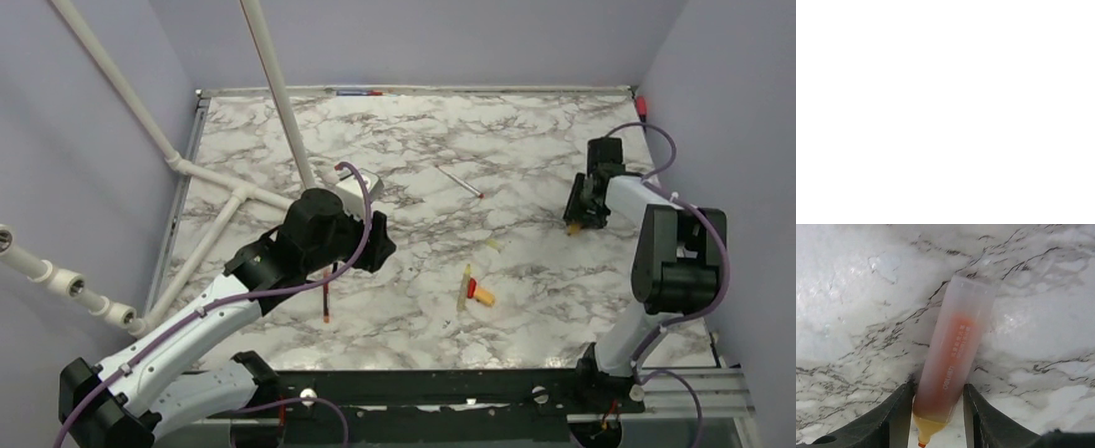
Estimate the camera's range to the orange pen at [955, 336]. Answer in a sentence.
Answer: Seen from the camera, the orange pen at [955, 336] lies at a depth of 13.0 cm.
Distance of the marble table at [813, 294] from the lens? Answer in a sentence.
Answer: The z-distance from the camera to the marble table at [813, 294] is 13.4 cm.
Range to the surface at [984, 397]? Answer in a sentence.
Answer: Along the camera's viewing axis, the surface at [984, 397] is 15.3 cm out.
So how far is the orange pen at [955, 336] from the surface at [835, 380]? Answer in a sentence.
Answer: Going straight from the orange pen at [955, 336] to the surface at [835, 380] covers 7.6 cm.
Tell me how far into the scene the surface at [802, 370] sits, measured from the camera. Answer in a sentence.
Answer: From the lens, the surface at [802, 370] is about 14.7 cm away.
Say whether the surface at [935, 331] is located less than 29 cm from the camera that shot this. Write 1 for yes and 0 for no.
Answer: 1
